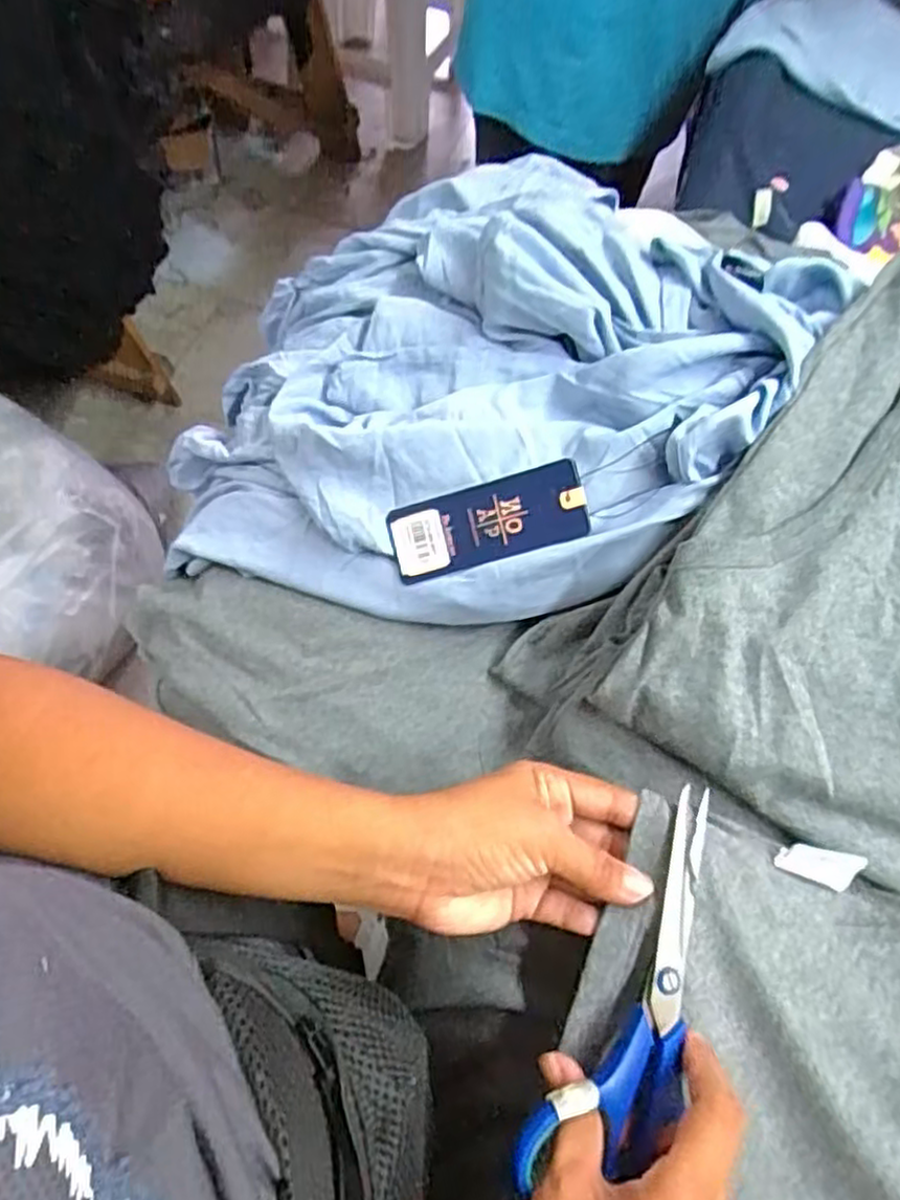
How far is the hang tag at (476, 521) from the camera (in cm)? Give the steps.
Endpoints: (393, 551), (586, 495)
Actual size ≈ 12.0 cm
Size in the image = √((586 - 393)² + (551 - 495)²) = 201 px
Focal length ≈ 750 px
Distance from the camera = focal length × actual size / size in the image = 750 × 12.0 / 201 = 44.8 cm
